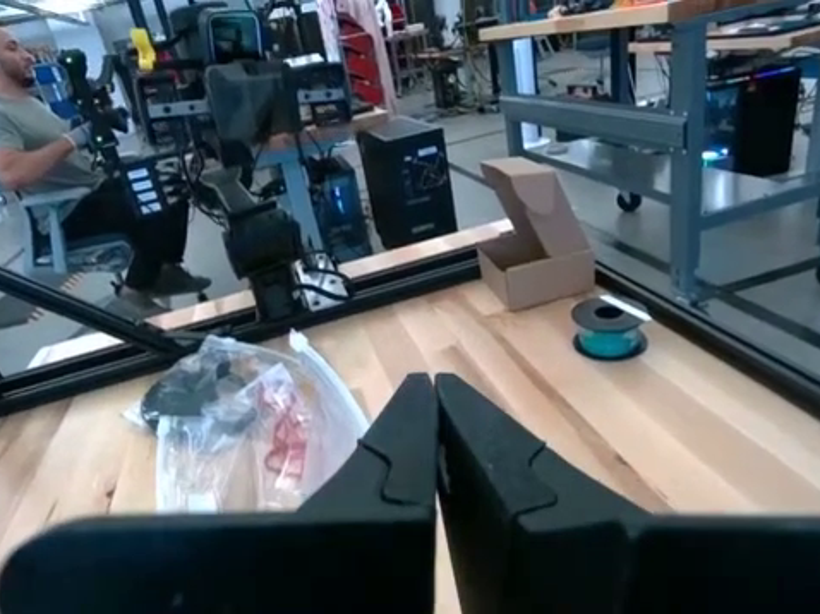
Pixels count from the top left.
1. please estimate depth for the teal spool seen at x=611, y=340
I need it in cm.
51.0 centimetres
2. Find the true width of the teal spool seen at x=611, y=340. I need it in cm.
5.3 centimetres
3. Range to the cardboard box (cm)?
60.6 centimetres
